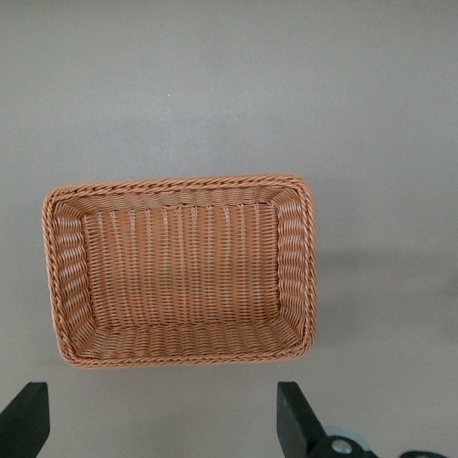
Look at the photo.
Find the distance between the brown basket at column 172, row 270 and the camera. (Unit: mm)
I'd say 553 mm.

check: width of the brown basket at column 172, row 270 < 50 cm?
yep

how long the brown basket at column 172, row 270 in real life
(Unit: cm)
Looks like 33.6 cm.

